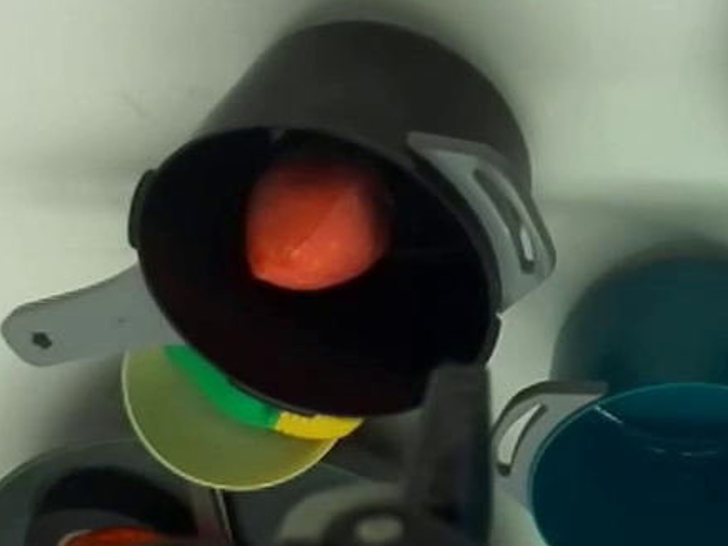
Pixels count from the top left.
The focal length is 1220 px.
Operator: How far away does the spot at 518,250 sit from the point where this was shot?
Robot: 36.3cm
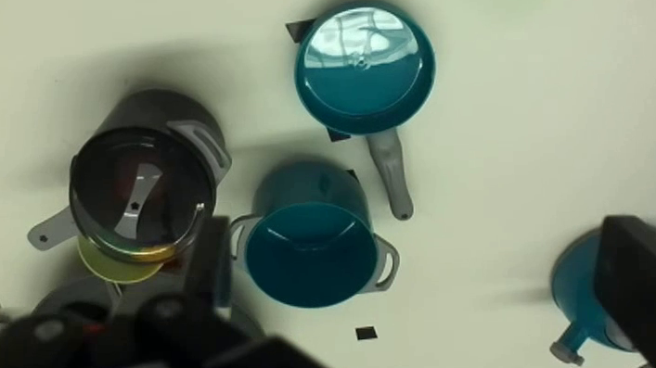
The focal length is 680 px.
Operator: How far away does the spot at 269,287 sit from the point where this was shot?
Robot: 60.8cm
